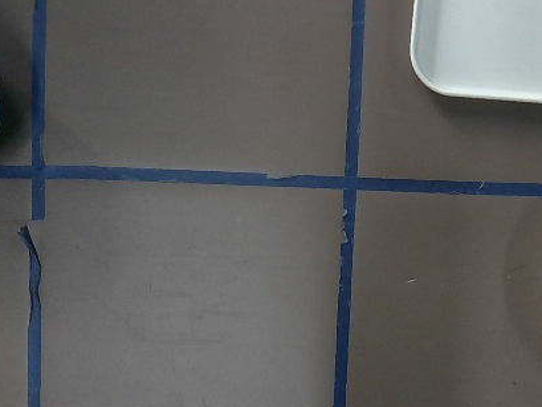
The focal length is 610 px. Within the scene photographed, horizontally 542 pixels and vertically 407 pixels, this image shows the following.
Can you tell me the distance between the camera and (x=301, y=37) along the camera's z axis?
47.2 cm

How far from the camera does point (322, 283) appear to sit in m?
0.478

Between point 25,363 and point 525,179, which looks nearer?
point 525,179

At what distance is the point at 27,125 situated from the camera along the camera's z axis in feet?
1.603

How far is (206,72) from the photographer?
0.478 meters

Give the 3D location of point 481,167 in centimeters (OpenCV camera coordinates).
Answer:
(16.3, -2.8, 46.6)

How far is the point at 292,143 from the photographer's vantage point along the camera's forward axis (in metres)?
0.475

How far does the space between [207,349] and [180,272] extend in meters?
0.065

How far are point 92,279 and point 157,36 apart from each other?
0.640 ft

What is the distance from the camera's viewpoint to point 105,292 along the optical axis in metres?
0.490

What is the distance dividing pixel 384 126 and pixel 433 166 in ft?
0.160

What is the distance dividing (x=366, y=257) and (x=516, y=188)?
0.418ft

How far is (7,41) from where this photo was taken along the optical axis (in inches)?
19.18

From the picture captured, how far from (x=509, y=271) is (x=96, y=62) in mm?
358

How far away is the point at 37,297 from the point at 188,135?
6.89 inches

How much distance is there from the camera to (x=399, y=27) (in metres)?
0.466

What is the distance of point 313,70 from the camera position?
0.472 m

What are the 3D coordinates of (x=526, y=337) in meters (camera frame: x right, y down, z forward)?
(0.201, 0.105, 0.469)

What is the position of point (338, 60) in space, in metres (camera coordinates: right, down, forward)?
(0.052, -0.110, 0.470)
